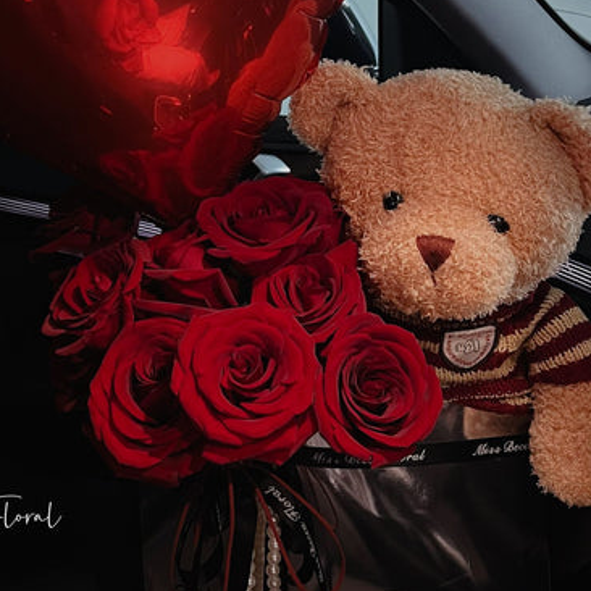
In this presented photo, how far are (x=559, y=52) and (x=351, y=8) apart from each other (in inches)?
11.3

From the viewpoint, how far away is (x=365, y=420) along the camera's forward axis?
692 millimetres

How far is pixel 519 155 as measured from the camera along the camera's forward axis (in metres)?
0.80

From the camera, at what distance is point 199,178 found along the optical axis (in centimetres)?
80

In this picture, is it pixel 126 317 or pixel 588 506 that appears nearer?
pixel 126 317

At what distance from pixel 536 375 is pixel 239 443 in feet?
1.06

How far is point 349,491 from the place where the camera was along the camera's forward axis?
84 centimetres

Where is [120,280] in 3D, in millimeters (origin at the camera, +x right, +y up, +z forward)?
(-133, 12, 751)

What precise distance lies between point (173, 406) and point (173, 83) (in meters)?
0.23

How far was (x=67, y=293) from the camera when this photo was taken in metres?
0.79

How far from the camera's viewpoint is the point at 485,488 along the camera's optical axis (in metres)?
0.87

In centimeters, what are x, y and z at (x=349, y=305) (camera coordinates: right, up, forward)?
(4, -1, 73)

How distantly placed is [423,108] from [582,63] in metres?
0.51

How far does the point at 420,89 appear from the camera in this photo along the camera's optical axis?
0.84 m

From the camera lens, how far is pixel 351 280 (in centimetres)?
75

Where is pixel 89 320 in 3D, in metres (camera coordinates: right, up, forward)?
(-0.16, -0.02, 0.75)

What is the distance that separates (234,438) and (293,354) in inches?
2.7

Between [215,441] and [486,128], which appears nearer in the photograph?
[215,441]

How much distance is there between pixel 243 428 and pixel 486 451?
0.93 ft

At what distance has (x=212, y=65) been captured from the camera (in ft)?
2.34

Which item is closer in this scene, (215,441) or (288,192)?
(215,441)
